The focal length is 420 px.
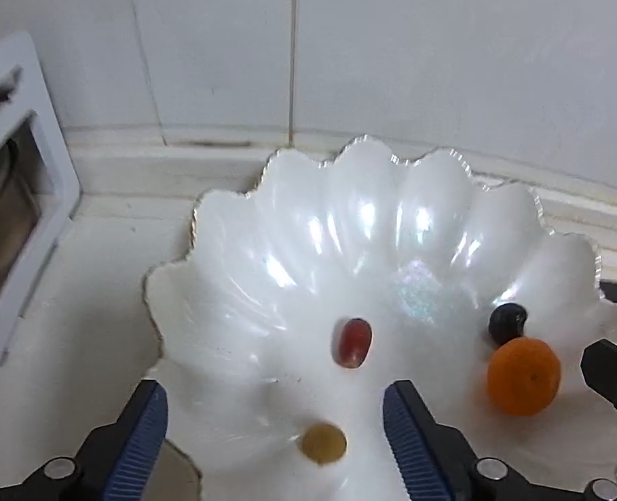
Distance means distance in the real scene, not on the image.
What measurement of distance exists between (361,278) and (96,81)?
252 mm

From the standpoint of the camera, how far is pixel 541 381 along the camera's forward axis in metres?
0.202

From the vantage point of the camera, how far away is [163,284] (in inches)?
7.79

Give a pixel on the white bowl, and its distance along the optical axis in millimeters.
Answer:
[416,227], 298 millimeters

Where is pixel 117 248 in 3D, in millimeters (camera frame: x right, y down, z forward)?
(-149, -3, 303)

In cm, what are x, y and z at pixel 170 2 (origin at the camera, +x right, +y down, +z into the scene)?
(-8.9, -17.0, 23.5)

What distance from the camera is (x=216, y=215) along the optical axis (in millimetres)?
236

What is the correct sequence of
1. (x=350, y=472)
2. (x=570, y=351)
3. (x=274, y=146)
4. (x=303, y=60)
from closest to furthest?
(x=350, y=472), (x=570, y=351), (x=303, y=60), (x=274, y=146)

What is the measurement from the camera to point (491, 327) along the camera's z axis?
9.96 inches

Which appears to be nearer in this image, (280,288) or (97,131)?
(280,288)

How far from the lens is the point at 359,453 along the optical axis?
0.679ft

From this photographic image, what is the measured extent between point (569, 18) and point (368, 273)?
0.784 feet

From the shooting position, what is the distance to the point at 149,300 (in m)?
0.188

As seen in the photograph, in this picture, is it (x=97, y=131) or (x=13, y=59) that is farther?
(x=97, y=131)

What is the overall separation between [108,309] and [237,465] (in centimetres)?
15.6

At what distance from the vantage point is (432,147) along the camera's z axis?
313mm

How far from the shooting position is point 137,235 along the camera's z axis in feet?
1.031

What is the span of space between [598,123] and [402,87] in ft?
0.560
